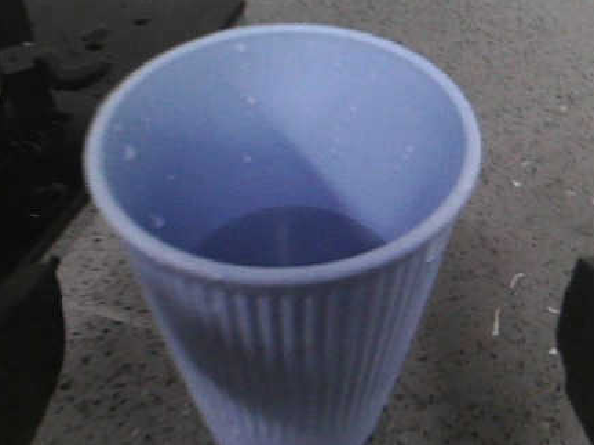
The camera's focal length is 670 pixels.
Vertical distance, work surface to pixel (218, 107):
8 centimetres.
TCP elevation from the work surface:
10 centimetres.
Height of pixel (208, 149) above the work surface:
7 centimetres.
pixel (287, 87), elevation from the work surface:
8 centimetres.
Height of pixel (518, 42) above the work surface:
0 centimetres.
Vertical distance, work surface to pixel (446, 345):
0 centimetres.
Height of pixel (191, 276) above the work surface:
10 centimetres.
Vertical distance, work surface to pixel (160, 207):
7 centimetres.
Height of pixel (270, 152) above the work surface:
6 centimetres.
